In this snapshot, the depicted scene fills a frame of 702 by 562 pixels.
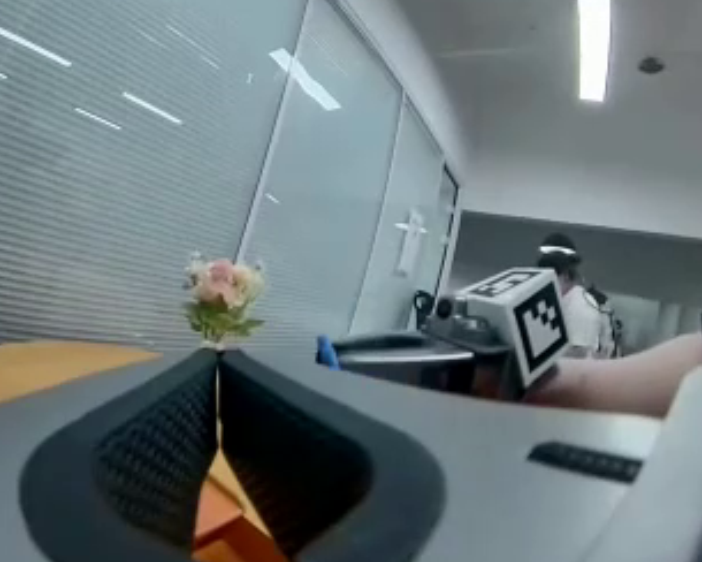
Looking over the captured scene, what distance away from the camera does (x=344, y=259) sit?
1.959 meters

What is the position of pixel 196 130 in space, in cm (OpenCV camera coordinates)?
(-45.7, -46.3, 93.3)

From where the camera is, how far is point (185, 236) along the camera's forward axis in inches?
39.94

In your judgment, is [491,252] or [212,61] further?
[491,252]

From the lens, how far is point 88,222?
28.34 inches

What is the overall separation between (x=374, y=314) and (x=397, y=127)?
124.1 centimetres

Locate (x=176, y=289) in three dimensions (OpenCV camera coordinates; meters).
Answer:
(-0.549, 0.047, 1.042)

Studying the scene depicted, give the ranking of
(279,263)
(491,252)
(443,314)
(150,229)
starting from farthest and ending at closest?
(491,252) > (279,263) > (150,229) > (443,314)

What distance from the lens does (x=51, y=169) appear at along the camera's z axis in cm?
59.0

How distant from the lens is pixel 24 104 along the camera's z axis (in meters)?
0.476

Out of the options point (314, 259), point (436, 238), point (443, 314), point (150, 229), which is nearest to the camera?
point (443, 314)

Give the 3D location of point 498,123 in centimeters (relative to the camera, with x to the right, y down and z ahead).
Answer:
(184.8, -172.3, 404.3)

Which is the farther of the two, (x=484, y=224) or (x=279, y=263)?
(x=484, y=224)

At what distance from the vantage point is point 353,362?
25.8 centimetres

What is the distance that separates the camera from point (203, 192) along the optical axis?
1026 millimetres

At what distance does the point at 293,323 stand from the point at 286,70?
113.8cm

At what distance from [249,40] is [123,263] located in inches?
35.59

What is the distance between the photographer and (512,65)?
3202mm

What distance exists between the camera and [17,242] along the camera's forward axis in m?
0.570

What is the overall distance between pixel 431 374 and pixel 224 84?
109.3cm

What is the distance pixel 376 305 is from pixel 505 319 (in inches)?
88.02

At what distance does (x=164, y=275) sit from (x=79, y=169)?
435 mm

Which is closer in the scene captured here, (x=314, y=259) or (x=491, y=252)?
(x=314, y=259)
